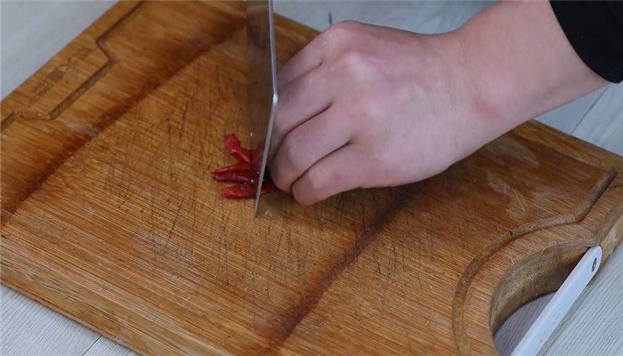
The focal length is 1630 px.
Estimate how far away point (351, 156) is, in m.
0.73
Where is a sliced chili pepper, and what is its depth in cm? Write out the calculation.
Location: (246, 190)
Edges: (221, 193), (276, 187)
Size in pixels = √((276 - 221)² + (193 - 187)²) = 55 px
Physical size ≈ 2.6 cm
Distance = focal length × physical size / size in pixels = 1630 × 2.6 / 55 = 77.1 cm
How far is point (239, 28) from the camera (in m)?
0.85
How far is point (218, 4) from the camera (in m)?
0.86
